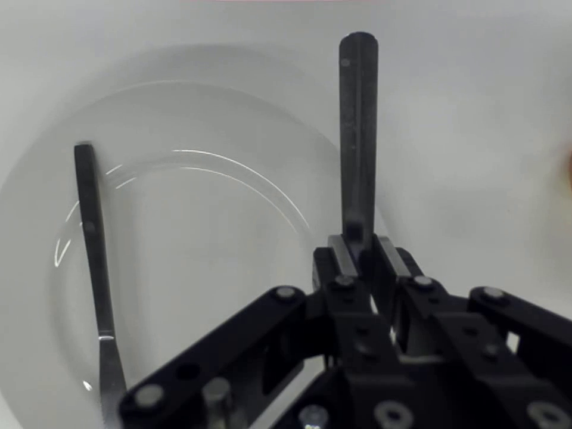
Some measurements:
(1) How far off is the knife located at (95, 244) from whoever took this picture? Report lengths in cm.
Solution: About 24cm from the camera.
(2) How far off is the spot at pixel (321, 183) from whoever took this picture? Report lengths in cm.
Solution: About 22cm from the camera.
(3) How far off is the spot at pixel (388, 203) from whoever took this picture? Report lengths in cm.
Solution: About 24cm from the camera.
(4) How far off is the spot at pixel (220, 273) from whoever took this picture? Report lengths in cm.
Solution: About 25cm from the camera.
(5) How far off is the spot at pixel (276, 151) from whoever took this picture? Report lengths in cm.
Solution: About 23cm from the camera.
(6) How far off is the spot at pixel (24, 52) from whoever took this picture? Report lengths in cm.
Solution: About 27cm from the camera.
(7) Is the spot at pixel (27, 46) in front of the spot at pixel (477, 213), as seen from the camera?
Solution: No
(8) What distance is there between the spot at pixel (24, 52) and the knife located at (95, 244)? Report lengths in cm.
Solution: 14cm
